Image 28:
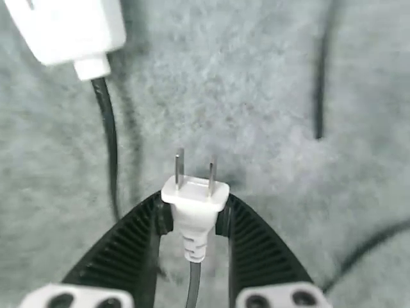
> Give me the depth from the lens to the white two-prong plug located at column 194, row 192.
11.7 centimetres.
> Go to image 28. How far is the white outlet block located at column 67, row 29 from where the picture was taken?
9.1 centimetres.
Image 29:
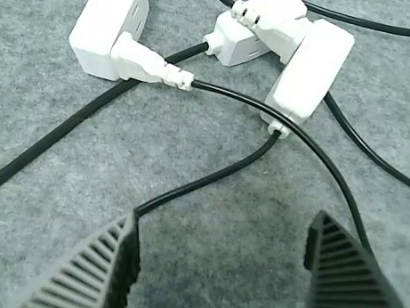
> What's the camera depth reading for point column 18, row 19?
21.2 centimetres.
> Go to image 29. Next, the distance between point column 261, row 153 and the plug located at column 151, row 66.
6.5 centimetres.
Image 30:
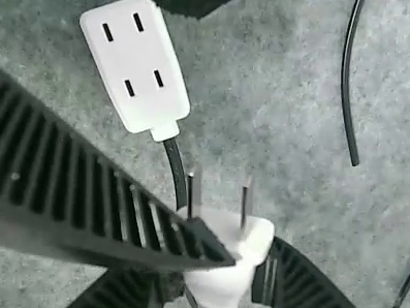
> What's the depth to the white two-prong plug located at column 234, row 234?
11.4 centimetres.
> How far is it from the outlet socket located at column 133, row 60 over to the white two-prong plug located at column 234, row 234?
9.5 centimetres.
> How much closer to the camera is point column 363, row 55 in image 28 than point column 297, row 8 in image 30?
9.0 centimetres.
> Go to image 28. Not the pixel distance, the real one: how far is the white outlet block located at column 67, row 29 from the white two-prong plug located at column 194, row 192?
7.2 centimetres.
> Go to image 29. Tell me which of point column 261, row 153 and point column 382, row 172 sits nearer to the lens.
Point column 261, row 153.
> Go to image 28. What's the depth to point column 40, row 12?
8.8 centimetres.
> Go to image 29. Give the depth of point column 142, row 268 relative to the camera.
16.4 centimetres.
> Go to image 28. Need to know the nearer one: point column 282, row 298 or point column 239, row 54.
Point column 282, row 298.
